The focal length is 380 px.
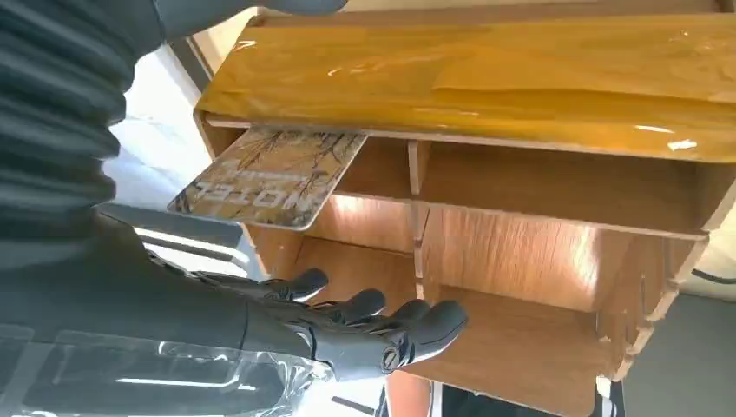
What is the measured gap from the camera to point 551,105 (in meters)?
0.122

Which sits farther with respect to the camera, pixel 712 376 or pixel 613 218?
pixel 712 376

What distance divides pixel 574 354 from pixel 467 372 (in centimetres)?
6.3

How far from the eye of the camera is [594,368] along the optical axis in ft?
0.699

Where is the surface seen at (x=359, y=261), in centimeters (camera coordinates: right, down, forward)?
(-0.6, 3.5, 25.6)

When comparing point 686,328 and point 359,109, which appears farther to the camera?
point 686,328

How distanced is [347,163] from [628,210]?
10.1cm

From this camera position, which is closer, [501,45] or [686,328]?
[501,45]

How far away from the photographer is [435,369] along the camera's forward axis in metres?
0.235

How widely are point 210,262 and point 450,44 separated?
136.72 inches

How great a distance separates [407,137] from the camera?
14.0 cm

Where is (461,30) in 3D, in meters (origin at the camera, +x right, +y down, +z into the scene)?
(0.038, -0.073, 0.152)

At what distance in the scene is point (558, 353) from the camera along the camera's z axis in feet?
0.729

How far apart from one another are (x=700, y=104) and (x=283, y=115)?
0.142 m

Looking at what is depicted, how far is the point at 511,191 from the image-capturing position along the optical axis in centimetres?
14.7

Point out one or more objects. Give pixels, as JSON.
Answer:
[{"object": "patterned card", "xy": [270, 176]}]

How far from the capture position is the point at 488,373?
8.92 inches

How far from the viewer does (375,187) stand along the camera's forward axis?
0.534 feet
